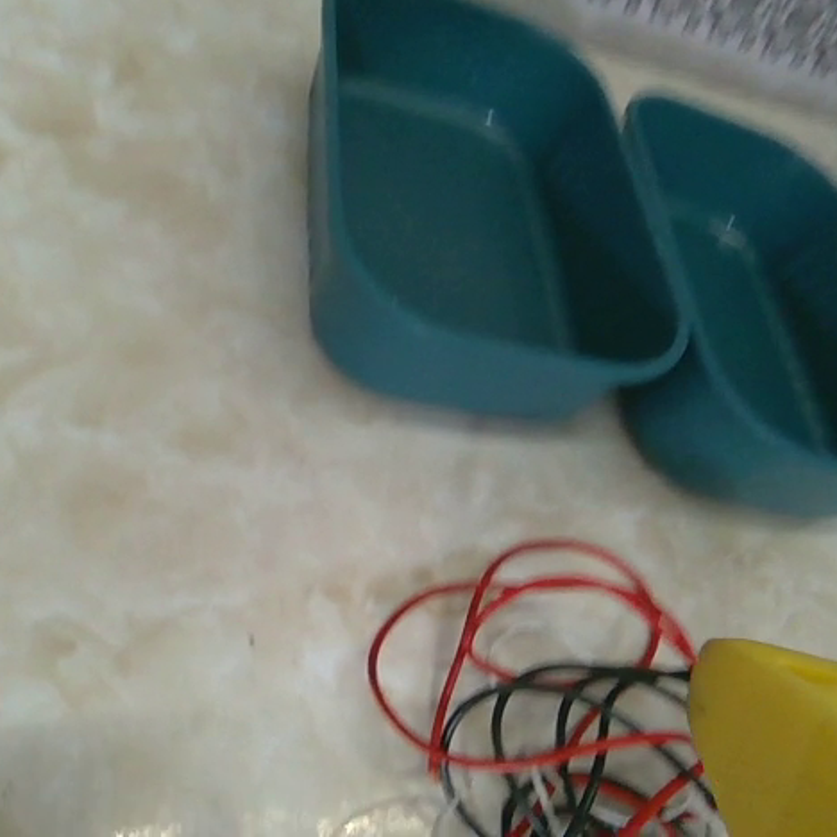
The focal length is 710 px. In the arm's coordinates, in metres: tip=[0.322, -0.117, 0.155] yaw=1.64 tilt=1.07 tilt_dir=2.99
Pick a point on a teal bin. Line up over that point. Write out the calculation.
Teal bin: at (786, 412)
Where the gripper would land: (161, 774)
Error right in the image ≈ 0.321 m
Error up in the image ≈ 0.193 m
Image right, in the arm's axes = (cos(yaw), sin(yaw)) = (cos(1.64), sin(1.64)) = (-0.069, 0.998)
Image up, in the arm's axes = (-sin(yaw), cos(yaw)) = (-0.998, -0.069)
Move = error right × image right + error up × image up = 0.321 × (-0.069, 0.998) + 0.193 × (-0.998, -0.069) = (-0.215, 0.307) m
New position = tip + move = (0.322, -0.117) + (-0.215, 0.307) = (0.107, 0.190) m
Length of the move = √((-0.215)² + 0.307²) = 0.375 m
Lined up already (within 0.02 m)? 0.375 ≥ 0.02, so no
